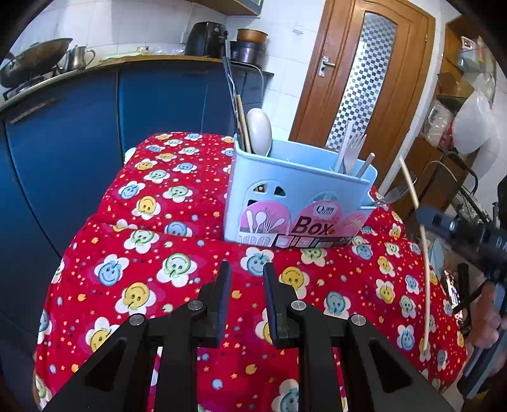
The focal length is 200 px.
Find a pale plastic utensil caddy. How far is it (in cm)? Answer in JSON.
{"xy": [285, 199], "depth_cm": 18.7}
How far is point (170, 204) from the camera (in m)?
0.250
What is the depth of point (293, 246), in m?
0.238
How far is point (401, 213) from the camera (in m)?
1.045
